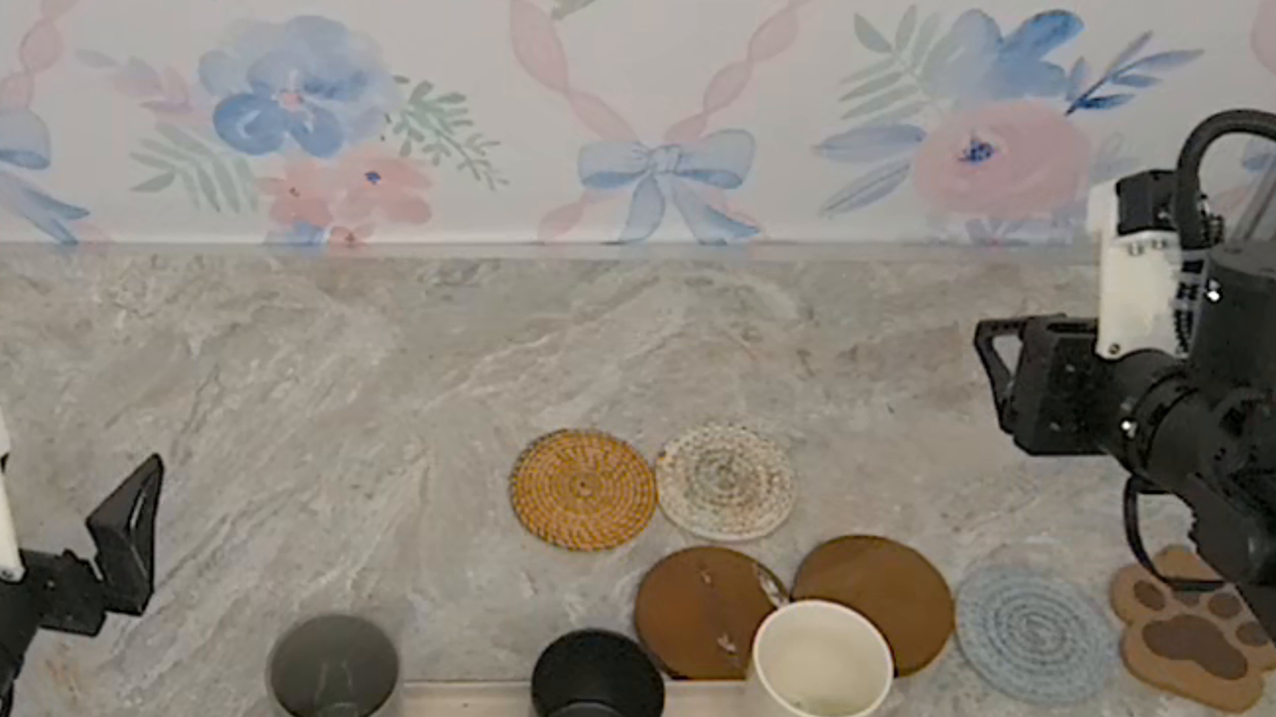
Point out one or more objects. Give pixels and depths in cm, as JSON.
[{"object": "grey mug", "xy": [335, 678], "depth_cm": 87.8}]
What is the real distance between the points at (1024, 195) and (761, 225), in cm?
21.7
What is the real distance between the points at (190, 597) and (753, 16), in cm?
59.2
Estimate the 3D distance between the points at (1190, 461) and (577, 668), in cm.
36.4
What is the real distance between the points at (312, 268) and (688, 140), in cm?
32.6
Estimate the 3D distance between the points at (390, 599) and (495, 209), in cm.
37.2
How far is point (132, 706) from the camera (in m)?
0.97
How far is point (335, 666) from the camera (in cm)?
87.4
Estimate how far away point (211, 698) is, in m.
0.97
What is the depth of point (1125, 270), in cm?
73.3
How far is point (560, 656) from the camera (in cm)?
89.0
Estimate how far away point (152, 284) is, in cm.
120.9
